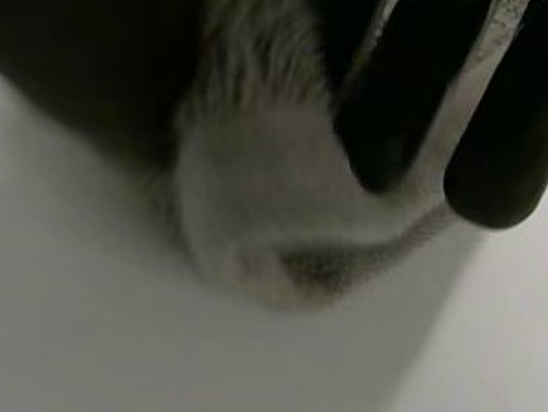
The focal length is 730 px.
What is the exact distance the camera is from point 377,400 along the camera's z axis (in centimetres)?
12.6

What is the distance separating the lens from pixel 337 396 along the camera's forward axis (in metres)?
0.124

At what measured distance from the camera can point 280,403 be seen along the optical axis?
0.391ft

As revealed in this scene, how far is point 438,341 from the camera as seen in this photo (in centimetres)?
13.9

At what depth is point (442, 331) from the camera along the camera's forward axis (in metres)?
0.141

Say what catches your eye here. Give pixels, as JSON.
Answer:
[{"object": "cloth", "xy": [265, 186]}]
